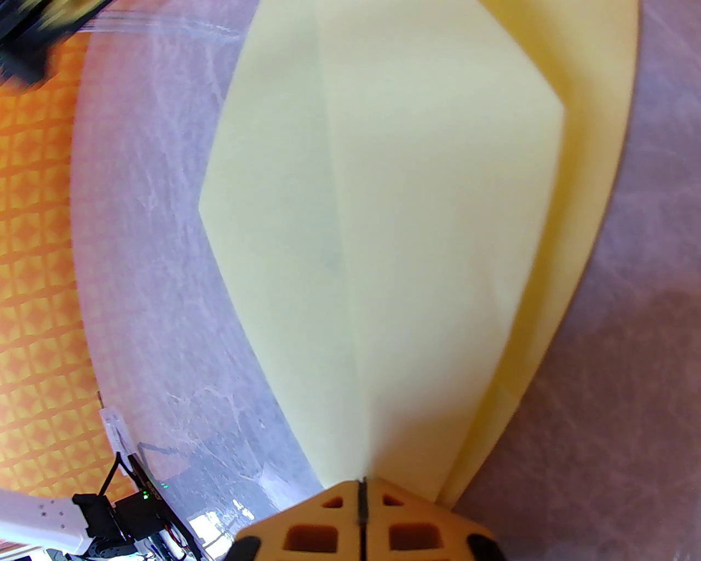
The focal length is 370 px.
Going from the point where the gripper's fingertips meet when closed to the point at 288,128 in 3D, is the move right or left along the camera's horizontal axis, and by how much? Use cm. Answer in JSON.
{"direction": "left", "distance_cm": 1.9}

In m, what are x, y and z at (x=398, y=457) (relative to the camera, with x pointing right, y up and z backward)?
(0.011, -0.037, -0.082)

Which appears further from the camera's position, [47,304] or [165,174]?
[47,304]

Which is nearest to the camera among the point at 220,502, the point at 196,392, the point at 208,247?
the point at 208,247

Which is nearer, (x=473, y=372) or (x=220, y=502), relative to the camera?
(x=473, y=372)

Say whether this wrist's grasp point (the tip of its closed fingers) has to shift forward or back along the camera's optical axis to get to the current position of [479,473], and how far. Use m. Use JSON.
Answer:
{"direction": "back", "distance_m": 0.020}

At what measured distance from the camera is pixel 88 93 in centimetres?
28.9

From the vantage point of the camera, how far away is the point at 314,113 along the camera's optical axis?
78mm

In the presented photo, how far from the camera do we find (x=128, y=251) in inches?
7.70

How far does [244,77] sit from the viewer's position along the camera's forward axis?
9.2 cm

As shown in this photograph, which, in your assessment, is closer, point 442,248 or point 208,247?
point 442,248

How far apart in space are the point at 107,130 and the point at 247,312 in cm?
24.3

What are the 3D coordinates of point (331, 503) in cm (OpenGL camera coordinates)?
(-0.5, -4.7, -7.5)

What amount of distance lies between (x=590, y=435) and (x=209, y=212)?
0.409ft

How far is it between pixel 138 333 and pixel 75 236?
31.9 cm

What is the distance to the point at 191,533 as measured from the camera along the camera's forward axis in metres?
0.296

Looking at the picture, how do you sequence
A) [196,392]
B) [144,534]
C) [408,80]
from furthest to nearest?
[144,534]
[196,392]
[408,80]

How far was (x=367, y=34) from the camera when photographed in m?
0.064

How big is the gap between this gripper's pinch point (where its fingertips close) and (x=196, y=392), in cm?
10.3

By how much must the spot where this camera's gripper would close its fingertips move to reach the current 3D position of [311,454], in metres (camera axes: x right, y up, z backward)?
(-0.015, 0.002, -0.015)

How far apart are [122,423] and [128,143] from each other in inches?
13.65

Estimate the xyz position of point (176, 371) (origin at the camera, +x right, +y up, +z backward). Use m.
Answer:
(-0.093, -0.037, -0.172)

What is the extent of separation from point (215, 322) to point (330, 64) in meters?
0.097

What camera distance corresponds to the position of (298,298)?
0.094m

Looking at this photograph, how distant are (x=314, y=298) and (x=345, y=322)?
11mm

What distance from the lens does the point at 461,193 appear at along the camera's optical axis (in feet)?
0.199

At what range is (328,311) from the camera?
8.8 cm
